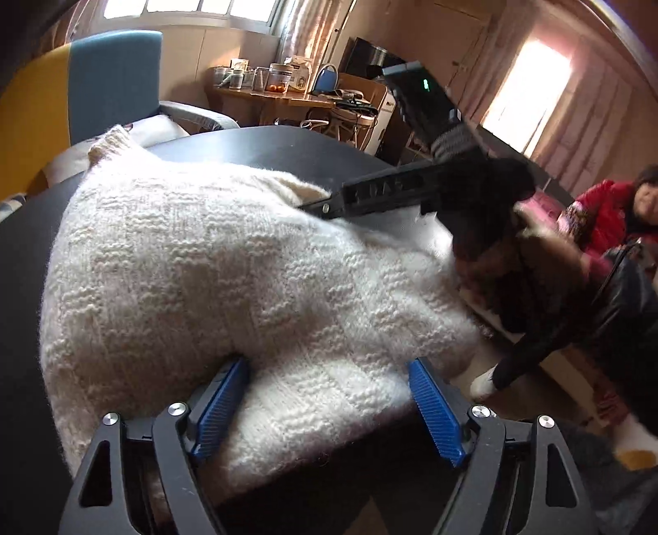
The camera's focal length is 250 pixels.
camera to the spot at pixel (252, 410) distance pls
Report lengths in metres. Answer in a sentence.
From the viewpoint of this photo, the spot at pixel (252, 410) is 0.088 metres away.
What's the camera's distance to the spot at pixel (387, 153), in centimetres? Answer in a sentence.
The range from the camera to the spot at pixel (387, 153) is 226.3 centimetres.
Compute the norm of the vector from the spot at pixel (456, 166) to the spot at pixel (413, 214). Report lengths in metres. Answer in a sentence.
From the spot at pixel (456, 166) to the spot at pixel (413, 214) it is 0.285 metres.
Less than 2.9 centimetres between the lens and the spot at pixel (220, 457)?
Nope.
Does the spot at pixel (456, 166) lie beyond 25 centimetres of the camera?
Nope.
